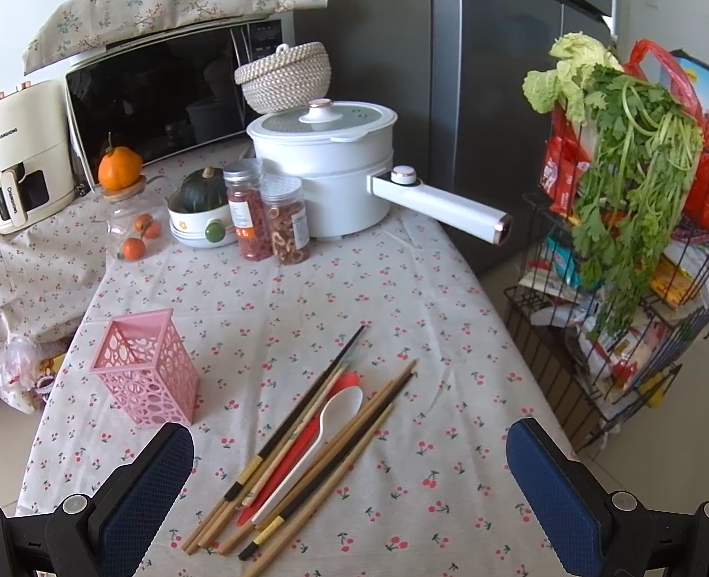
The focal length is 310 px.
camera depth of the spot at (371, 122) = 52.8 centimetres
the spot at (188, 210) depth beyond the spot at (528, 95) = 19.9 centimetres
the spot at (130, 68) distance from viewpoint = 51.3 centimetres
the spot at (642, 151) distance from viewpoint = 23.9 centimetres
